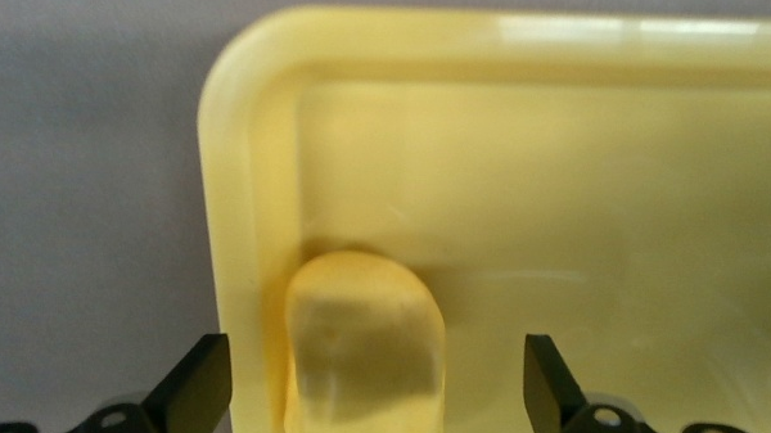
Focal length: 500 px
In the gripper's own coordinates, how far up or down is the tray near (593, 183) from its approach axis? 0.058 meters up
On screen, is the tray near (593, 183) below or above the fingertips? above
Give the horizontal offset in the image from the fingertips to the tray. 0.080 meters right
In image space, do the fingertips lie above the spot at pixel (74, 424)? yes
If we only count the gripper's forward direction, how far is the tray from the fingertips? 0.029 meters
